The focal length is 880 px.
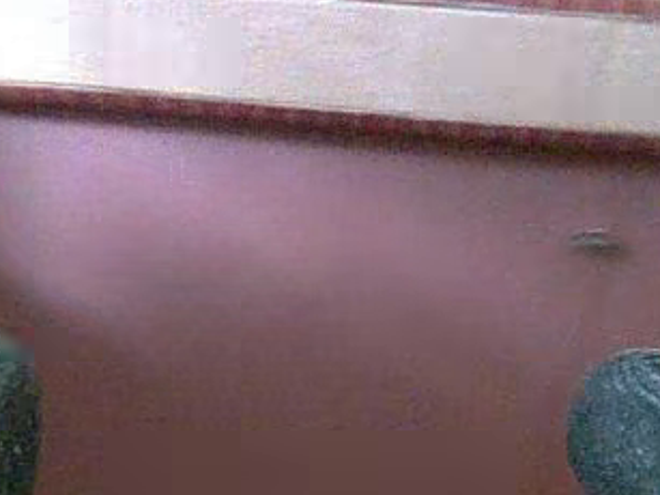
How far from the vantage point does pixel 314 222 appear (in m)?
0.606

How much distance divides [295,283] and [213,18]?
0.688 ft

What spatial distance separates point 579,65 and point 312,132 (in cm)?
16.9

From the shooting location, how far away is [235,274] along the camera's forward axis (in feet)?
2.058

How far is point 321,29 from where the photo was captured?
49.2cm

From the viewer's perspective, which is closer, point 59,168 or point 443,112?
point 443,112

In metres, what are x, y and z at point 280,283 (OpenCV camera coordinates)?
(-0.036, 0.026, 0.629)

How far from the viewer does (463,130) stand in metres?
0.516

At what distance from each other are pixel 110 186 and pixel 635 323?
383mm

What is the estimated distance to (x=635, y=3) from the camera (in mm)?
494

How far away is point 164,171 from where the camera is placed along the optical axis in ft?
1.943

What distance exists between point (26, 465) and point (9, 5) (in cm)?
45.8

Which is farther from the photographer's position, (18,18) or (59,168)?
(59,168)

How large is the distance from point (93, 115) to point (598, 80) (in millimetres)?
314

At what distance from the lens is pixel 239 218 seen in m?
0.606

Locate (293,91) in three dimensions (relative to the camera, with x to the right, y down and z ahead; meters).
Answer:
(-0.022, -0.089, 0.508)

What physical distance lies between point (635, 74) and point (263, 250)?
262mm

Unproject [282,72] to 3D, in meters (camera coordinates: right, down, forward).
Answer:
(-0.028, -0.099, 0.502)

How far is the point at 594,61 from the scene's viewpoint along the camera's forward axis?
49.6cm

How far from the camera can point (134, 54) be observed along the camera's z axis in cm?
50.1

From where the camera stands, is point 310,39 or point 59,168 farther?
point 59,168
